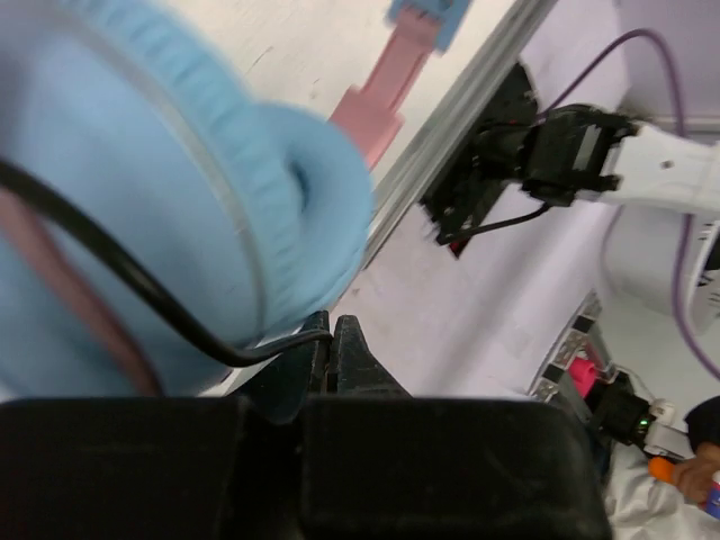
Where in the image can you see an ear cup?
[146, 214]

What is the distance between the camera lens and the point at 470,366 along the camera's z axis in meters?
0.627

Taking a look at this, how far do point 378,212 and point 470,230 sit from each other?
0.141 m

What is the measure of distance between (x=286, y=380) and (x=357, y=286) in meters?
0.356

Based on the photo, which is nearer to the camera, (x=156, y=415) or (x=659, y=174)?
(x=156, y=415)

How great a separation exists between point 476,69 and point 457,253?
20.3cm

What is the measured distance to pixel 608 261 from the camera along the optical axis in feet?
2.604

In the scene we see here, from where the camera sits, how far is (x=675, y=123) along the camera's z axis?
652 millimetres

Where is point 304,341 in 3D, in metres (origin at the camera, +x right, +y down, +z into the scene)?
(-0.012, 0.017, 0.112)

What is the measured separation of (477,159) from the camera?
1.585 ft

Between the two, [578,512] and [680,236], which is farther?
[680,236]

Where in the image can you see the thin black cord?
(158, 304)

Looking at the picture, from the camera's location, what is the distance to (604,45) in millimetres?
589

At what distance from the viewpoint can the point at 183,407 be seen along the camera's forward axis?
0.113 feet

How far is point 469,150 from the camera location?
479 mm

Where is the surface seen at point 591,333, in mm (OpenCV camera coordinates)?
(446, 110, 817)

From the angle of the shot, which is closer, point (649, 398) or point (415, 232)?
point (415, 232)

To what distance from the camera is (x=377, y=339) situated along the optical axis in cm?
47.5

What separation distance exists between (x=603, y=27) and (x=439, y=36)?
0.554 metres
